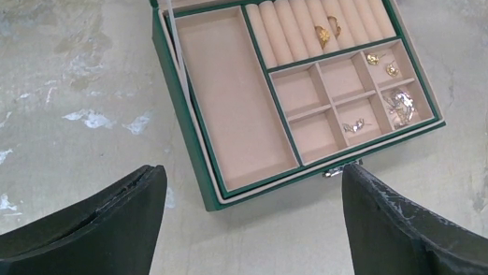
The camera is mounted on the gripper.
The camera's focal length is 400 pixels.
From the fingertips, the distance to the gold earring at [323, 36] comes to 237 millimetres.
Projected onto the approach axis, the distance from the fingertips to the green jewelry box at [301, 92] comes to 170 millimetres.
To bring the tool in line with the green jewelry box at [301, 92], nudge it right.
